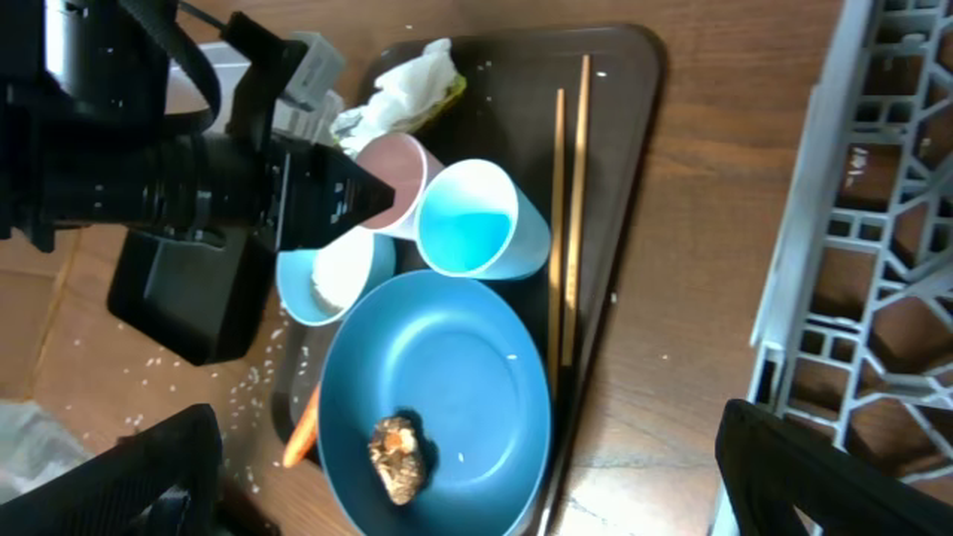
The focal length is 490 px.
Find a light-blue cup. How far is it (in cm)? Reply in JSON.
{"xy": [481, 224], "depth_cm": 35.7}
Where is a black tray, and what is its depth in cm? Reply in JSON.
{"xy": [517, 66], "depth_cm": 41.2}
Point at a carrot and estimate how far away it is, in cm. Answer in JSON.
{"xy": [303, 439], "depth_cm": 42.5}
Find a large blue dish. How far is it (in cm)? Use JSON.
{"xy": [435, 362], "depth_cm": 39.4}
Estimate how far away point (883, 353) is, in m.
0.254
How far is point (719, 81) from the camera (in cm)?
32.9
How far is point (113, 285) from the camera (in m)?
0.637
